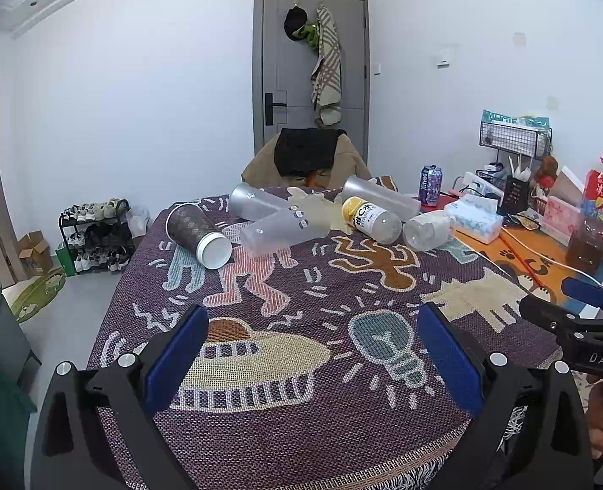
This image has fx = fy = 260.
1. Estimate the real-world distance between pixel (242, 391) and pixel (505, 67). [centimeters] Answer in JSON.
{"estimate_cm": 129.6}
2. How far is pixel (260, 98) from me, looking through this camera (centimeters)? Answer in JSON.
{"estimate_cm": 159.8}
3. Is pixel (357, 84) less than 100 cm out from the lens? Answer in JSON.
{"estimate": false}
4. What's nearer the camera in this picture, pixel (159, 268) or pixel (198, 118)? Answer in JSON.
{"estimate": "pixel (159, 268)"}
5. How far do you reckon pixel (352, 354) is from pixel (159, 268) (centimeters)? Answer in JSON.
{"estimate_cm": 34.6}
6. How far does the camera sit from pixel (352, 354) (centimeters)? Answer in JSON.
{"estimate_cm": 27.5}
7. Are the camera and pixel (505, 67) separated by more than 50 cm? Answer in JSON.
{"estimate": true}
